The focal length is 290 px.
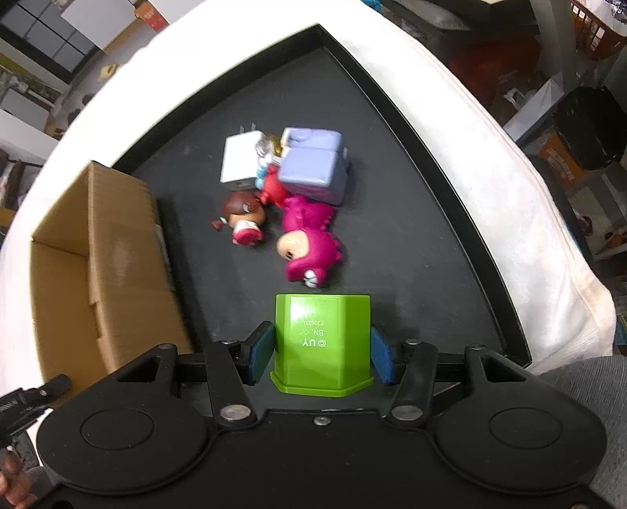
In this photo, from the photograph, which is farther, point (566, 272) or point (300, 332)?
point (566, 272)

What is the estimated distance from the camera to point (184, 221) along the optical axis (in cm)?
24.1

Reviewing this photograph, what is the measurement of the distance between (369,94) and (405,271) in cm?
14.3

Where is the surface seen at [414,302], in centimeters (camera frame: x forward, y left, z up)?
(18.3, -5.9, -2.8)

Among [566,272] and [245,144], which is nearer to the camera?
[566,272]

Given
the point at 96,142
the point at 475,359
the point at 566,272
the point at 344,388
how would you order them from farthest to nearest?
the point at 96,142 > the point at 566,272 > the point at 344,388 > the point at 475,359

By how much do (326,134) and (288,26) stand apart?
0.22 meters

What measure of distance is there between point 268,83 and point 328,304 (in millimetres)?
232

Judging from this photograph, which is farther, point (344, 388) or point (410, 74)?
point (410, 74)

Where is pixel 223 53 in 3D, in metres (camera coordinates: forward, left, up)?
(0.289, 0.125, 0.261)

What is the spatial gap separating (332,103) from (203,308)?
199mm

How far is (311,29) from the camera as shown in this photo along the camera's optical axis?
212 mm

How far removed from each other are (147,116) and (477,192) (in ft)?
1.31

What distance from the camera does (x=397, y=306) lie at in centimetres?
18.6

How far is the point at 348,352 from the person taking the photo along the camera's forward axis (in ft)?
0.38

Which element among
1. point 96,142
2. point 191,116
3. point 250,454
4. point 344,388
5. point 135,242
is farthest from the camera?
point 96,142

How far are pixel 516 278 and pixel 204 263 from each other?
233 millimetres

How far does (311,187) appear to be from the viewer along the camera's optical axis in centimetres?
17.8

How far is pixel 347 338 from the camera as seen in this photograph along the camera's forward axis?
11.7 centimetres

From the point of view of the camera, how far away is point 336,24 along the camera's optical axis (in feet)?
0.81

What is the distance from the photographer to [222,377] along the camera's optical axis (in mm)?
72

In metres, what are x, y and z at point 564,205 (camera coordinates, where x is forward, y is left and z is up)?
(0.394, -0.442, 0.099)

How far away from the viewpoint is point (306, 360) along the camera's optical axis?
0.12 m
